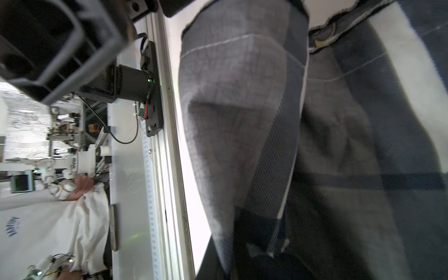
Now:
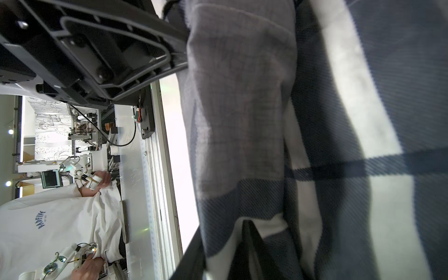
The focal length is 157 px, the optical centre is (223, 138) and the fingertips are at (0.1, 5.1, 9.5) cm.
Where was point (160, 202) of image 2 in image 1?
[165, 202]
